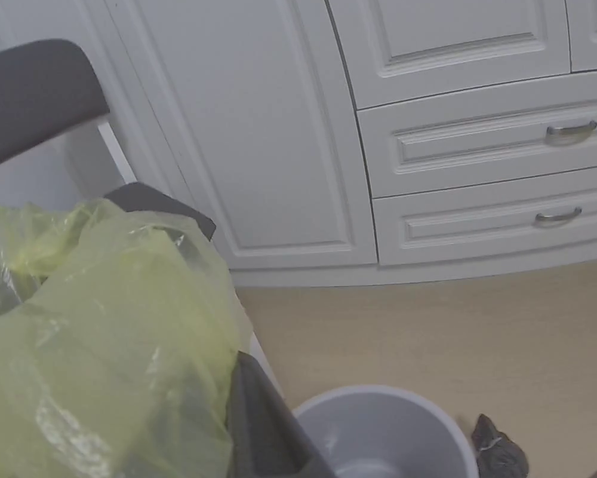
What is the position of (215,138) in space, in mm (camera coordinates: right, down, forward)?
(-166, -206, 597)

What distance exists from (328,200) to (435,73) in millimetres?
314

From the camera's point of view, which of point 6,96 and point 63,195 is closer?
point 6,96

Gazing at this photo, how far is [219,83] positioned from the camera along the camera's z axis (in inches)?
20.52

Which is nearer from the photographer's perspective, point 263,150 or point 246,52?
point 246,52

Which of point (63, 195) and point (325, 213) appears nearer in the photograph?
point (325, 213)

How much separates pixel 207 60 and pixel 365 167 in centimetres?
36.0

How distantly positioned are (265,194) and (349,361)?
0.398 meters

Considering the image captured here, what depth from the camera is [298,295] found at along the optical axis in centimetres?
83.8

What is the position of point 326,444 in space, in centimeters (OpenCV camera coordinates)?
(5.2, 28.7, 40.9)

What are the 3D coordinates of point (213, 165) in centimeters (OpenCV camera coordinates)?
(-18.1, -15.8, 64.1)

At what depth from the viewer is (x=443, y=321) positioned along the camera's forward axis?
26.62 inches

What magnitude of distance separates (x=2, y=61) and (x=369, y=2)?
0.673m

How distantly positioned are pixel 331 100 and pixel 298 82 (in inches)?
2.60

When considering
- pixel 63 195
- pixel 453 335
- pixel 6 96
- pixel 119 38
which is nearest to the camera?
pixel 6 96

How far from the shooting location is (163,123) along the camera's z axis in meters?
0.587

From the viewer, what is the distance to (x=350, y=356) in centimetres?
66.5

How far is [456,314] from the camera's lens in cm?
68.1

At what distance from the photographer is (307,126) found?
55.7cm

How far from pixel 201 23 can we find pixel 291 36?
165 millimetres

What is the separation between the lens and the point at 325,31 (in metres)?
0.444

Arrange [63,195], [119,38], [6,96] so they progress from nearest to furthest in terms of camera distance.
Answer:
[6,96] → [119,38] → [63,195]

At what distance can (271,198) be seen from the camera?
0.674 metres
